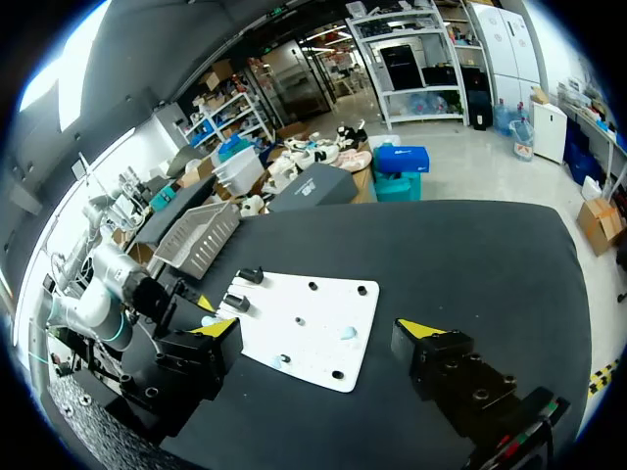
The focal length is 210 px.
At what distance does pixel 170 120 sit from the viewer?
3343 millimetres

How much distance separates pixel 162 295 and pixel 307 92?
17.260ft

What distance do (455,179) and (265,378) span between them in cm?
186.6

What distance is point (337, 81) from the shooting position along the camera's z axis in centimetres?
400.0

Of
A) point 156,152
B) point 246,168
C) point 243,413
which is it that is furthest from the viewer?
point 156,152

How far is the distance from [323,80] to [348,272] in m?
5.337

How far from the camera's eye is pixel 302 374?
0.234 m

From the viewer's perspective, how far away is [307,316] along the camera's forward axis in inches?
11.48

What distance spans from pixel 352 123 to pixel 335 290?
3.656 meters

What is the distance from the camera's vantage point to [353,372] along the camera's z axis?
214 mm

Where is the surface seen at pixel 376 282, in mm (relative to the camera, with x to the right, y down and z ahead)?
(87, 54, 294)

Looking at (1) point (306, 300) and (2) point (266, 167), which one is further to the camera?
(2) point (266, 167)

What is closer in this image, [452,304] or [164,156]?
[452,304]

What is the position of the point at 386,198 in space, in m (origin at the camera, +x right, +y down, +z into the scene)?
(0.409, -0.284, 1.163)

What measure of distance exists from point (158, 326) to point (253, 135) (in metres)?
3.971

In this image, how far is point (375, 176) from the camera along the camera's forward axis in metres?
1.244

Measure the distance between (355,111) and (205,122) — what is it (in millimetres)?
3216

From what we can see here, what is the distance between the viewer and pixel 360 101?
3.953 metres

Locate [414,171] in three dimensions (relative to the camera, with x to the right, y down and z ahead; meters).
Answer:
(0.609, -0.466, 1.139)

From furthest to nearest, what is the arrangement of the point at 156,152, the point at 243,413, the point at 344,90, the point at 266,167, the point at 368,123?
the point at 344,90, the point at 156,152, the point at 368,123, the point at 266,167, the point at 243,413

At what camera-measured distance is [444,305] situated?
0.742 ft

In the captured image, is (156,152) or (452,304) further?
(156,152)

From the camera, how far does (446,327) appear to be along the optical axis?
0.677 ft
